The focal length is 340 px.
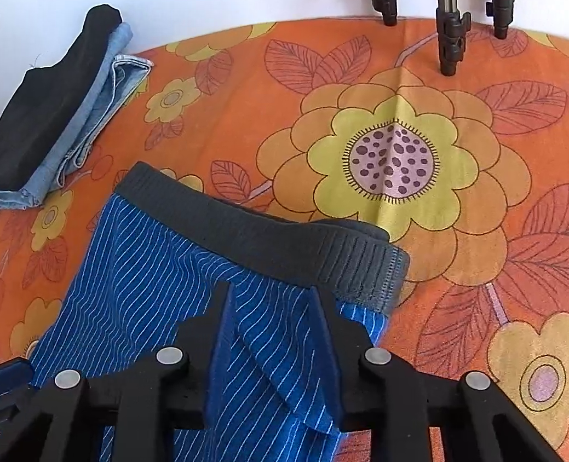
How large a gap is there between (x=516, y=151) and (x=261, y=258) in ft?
0.541

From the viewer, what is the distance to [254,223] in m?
0.179

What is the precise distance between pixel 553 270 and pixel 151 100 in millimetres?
358

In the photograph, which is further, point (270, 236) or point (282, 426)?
point (270, 236)

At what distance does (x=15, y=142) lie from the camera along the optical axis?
0.904ft

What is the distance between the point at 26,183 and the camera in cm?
24.3

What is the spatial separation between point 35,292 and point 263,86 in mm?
263

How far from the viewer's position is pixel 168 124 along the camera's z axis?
0.274m

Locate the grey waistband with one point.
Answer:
[266,232]

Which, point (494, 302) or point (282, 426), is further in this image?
point (494, 302)

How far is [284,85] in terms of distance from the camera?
0.251m

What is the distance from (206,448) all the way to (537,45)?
1.202 ft

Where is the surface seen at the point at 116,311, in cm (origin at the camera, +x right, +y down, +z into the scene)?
(-9.5, 4.7, 17.2)

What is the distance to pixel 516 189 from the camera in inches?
6.19

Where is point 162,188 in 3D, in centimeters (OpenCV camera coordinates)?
(-7.7, -2.7, 20.3)

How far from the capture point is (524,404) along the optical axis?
0.109m

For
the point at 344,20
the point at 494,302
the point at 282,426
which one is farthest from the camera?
the point at 344,20

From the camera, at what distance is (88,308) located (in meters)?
0.184
